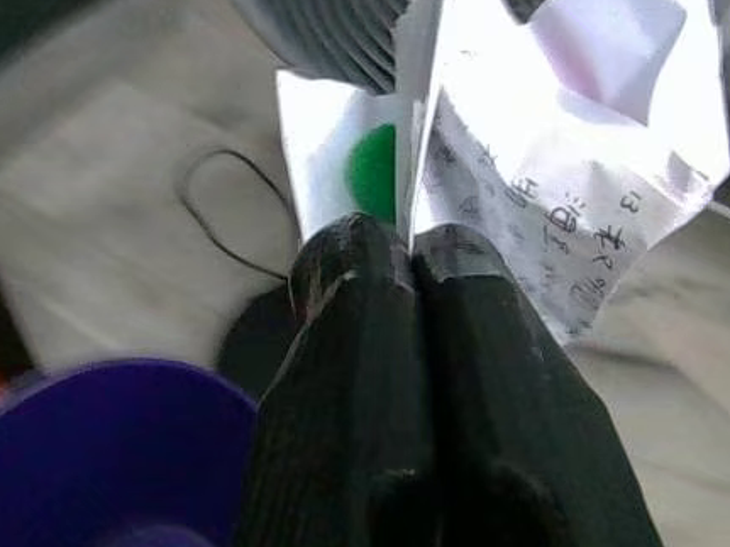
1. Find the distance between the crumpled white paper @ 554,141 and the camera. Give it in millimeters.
120
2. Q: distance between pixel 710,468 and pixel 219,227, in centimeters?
72.6
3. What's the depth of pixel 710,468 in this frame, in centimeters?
91.0
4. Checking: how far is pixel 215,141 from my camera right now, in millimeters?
1068
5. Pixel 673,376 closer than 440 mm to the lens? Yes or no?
no
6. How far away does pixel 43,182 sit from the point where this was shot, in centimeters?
96.7
